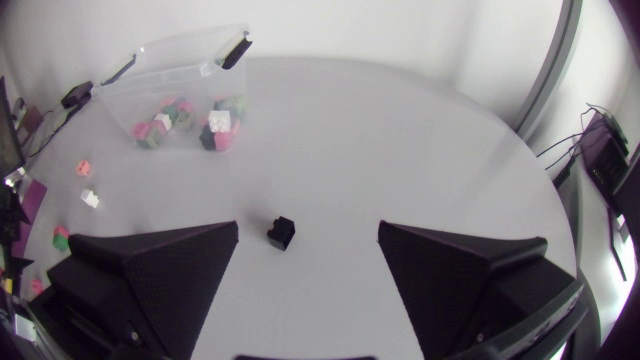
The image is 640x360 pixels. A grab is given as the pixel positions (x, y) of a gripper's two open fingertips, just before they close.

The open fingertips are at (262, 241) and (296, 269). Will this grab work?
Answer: No

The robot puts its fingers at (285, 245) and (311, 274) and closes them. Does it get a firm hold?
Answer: No

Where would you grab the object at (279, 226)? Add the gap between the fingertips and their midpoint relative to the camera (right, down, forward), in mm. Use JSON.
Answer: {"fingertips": [[267, 228], [298, 243]], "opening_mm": 46, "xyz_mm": [-37, 86, 280]}

